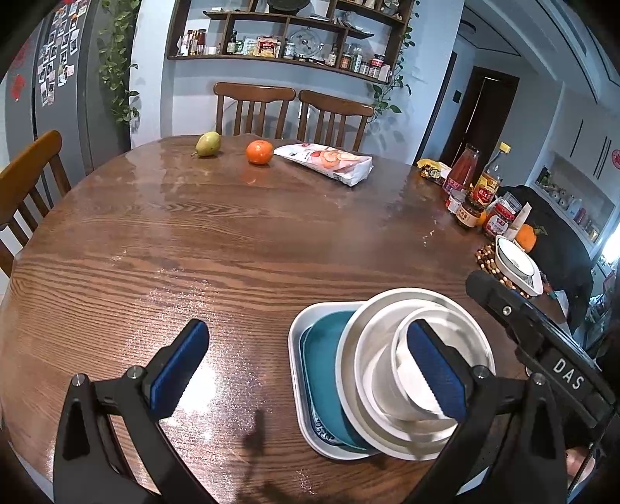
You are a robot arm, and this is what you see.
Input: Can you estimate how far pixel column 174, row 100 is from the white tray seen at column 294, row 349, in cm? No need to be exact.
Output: 154
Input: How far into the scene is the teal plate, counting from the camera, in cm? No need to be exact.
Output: 18
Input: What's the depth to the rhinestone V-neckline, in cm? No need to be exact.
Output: rhinestone V-neckline not visible
